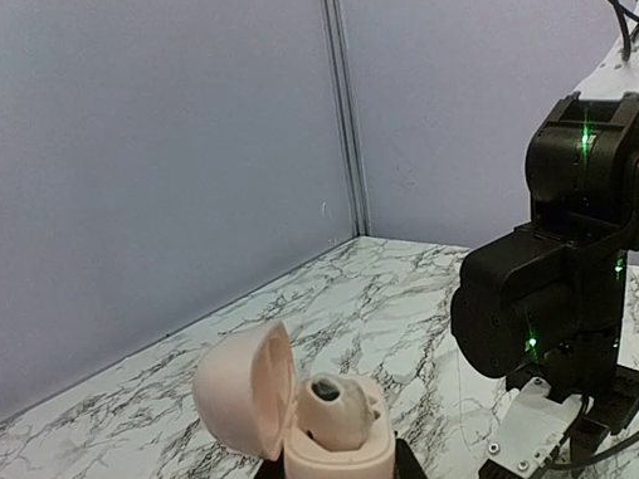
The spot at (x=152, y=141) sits sixty-five centimetres from the camera.
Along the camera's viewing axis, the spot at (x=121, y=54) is fifty-eight centimetres out.
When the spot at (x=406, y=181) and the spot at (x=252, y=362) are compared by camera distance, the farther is the spot at (x=406, y=181).
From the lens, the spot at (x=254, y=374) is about seven centimetres away.
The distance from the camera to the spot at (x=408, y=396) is forty-four centimetres.
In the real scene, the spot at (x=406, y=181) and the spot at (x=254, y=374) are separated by ninety-one centimetres, point to point.
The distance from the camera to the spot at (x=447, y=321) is fifty-seven centimetres.
